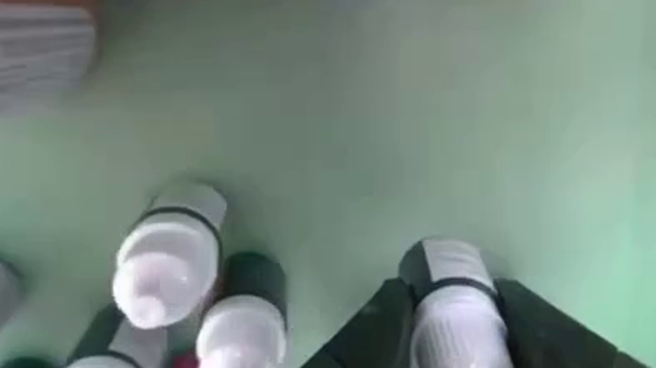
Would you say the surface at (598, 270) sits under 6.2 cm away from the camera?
No

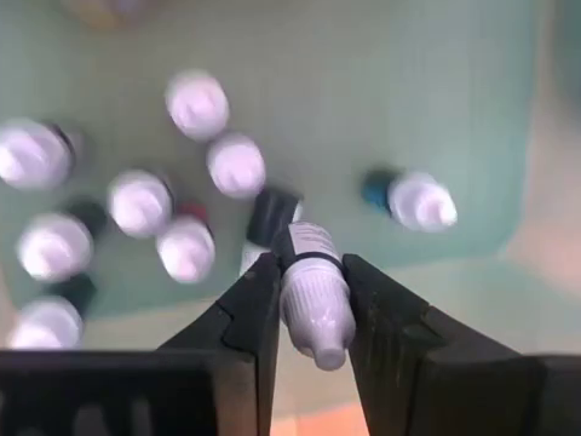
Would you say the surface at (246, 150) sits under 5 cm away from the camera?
No

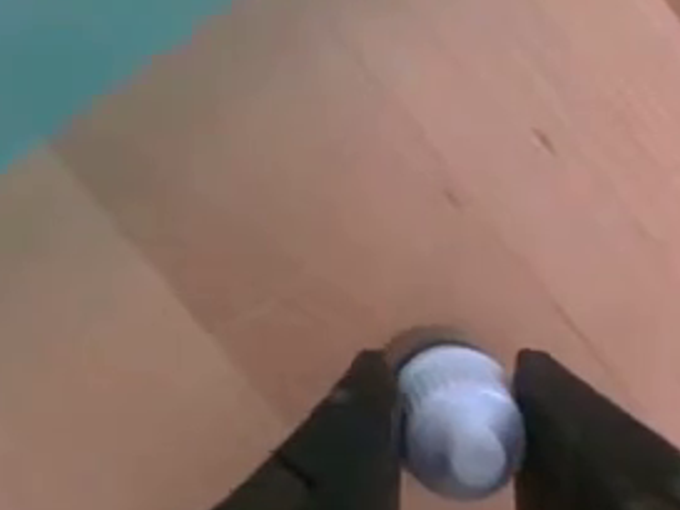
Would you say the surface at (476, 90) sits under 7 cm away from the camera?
No

